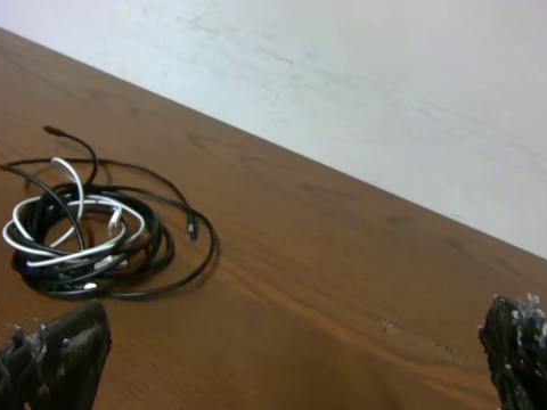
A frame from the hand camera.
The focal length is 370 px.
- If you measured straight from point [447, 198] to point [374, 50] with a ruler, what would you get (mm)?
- About 256 mm, straight-line.
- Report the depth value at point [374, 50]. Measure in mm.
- Approximately 532 mm.
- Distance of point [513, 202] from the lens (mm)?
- It's roughly 543 mm from the lens.
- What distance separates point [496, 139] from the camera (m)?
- Point [496, 139] sits about 0.517 m away.
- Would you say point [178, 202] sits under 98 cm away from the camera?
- Yes.
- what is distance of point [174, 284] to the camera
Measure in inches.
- Close to 12.7 in.
